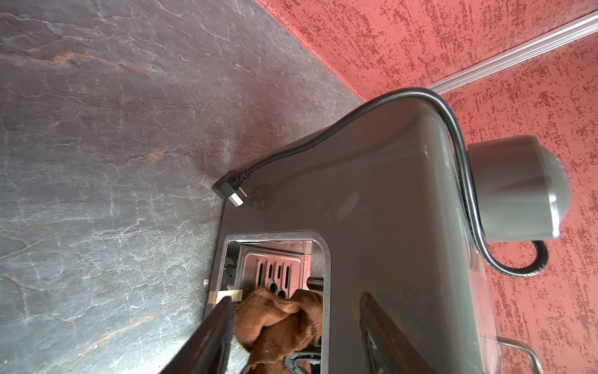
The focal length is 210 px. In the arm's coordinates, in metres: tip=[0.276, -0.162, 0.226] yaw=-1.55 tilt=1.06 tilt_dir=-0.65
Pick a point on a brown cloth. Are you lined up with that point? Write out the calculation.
Brown cloth: at (279, 325)
Going straight down, the gripper lands at: (154, 273)
Gap right in the picture ≈ 0.121 m
Gap up in the picture ≈ -0.060 m
Picture right, in the arm's axes = (cos(yaw), sin(yaw)) = (cos(-1.55), sin(-1.55)) = (0.021, -1.000)
Picture up, in the arm's axes = (-sin(yaw), cos(yaw)) = (1.000, 0.021)
Move = gap right * picture right + gap up * picture up = 0.121 * (0.021, -1.000) + (-0.060) * (1.000, 0.021) = (-0.057, -0.122) m
Target = tip + move = (0.276, -0.162) + (-0.057, -0.122) = (0.219, -0.284) m
Distance to move = sqrt((-0.057)^2 + (-0.122)^2) = 0.135 m
Lined up (within 0.02 m)? 0.135 >= 0.02, so no
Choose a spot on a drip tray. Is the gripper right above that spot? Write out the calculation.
Drip tray: at (275, 269)
Going straight down, the gripper lands at: (154, 273)
Gap right in the picture ≈ 0.147 m
Gap up in the picture ≈ -0.003 m
Picture right, in the arm's axes = (cos(yaw), sin(yaw)) = (cos(-1.55), sin(-1.55)) = (0.021, -1.000)
Picture up, in the arm's axes = (-sin(yaw), cos(yaw)) = (1.000, 0.021)
Move = gap right * picture right + gap up * picture up = 0.147 * (0.021, -1.000) + (-0.003) * (1.000, 0.021) = (0.000, -0.147) m
Target = tip + move = (0.276, -0.162) + (0.000, -0.147) = (0.276, -0.309) m
Distance to move = sqrt(0.000^2 + (-0.147)^2) = 0.147 m
Lined up (within 0.02 m)? 0.147 >= 0.02, so no
